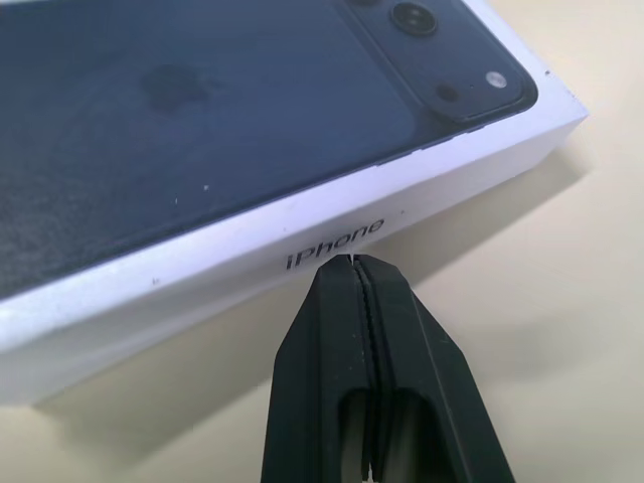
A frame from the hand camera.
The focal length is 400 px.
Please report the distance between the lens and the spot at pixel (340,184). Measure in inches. Around 3.5 in.
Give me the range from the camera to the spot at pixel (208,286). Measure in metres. Around 0.083 m.
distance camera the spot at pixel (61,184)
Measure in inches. Around 3.0 in.
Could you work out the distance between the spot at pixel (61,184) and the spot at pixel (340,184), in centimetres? Around 5.6 cm.
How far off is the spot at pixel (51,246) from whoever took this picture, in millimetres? Around 72 mm.
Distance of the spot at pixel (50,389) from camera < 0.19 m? Yes.
